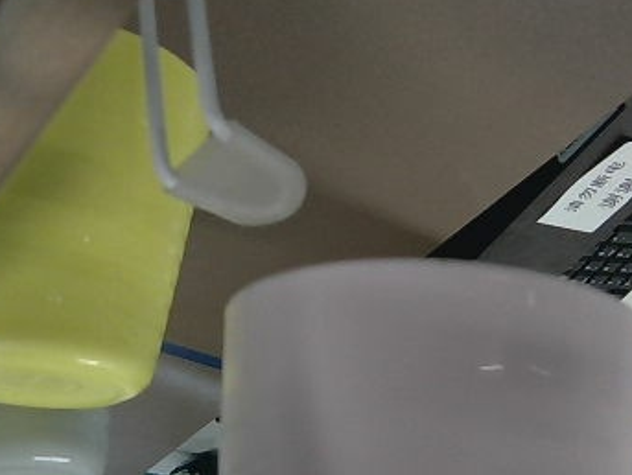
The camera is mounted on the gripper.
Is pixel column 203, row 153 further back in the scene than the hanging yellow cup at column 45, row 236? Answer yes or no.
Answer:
No.
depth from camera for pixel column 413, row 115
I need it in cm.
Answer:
Roughly 38.8 cm.
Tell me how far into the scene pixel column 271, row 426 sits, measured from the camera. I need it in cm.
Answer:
About 12.2 cm from the camera.
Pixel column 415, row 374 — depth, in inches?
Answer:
It's roughly 4.4 in from the lens.
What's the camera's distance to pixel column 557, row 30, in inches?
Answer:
The depth is 14.3 in.
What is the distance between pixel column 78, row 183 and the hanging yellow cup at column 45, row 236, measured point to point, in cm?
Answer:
The distance is about 1.5 cm.
